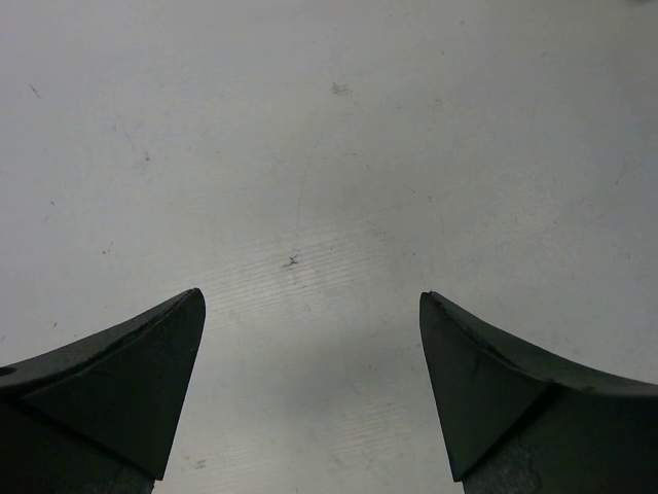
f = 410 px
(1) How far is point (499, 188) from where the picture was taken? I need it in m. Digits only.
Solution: 0.370
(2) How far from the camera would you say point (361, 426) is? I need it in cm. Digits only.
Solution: 34.1
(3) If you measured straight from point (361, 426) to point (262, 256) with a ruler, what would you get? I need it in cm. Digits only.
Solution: 16.9
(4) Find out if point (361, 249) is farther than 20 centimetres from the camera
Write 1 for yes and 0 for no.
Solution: 1
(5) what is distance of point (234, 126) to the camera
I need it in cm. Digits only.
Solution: 38.1
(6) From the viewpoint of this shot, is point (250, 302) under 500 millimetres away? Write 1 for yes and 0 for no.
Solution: 1
